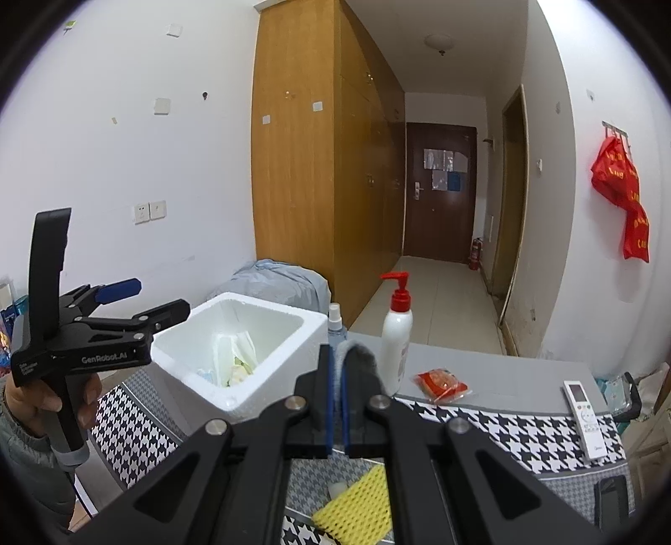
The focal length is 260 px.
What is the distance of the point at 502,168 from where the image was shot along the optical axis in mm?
2084

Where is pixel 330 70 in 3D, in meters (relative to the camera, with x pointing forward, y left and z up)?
(1.064, 0.028, 1.205)

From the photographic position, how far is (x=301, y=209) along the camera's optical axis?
145.7cm

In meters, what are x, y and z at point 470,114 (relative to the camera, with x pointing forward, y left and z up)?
(2.647, -1.896, 2.400)

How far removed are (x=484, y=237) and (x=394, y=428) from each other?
365.0cm

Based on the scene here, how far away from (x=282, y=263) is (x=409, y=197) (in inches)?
101.75

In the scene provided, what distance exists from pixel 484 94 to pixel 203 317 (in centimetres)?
402.3

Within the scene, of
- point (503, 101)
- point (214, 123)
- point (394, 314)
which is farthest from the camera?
point (503, 101)

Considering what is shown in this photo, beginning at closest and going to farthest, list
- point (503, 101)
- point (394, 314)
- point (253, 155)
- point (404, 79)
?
1. point (394, 314)
2. point (253, 155)
3. point (503, 101)
4. point (404, 79)

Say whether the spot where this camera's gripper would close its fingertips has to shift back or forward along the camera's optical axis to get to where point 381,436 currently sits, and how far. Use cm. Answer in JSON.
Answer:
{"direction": "back", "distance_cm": 6.2}

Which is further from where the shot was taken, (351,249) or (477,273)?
(477,273)

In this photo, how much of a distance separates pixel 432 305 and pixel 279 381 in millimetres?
2279

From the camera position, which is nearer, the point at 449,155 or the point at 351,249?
the point at 351,249

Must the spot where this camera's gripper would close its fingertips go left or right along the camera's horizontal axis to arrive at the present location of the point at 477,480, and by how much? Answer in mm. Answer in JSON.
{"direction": "right", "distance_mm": 33}

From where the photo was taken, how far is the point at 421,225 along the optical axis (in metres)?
3.54

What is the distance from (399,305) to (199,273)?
4.106ft

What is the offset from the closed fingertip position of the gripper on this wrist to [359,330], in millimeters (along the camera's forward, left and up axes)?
(1790, -179, -307)

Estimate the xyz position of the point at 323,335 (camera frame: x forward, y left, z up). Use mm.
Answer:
(300, 14, -59)

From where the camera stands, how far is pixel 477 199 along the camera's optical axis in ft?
10.08

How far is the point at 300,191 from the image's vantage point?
1.42m

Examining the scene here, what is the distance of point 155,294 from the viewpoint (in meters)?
1.02

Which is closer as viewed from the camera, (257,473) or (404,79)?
(257,473)

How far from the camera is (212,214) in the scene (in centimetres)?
128.1

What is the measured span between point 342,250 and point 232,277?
0.70m

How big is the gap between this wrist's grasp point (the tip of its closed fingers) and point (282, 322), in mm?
202

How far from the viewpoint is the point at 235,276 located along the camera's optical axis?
1.52 metres

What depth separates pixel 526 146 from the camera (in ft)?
4.32
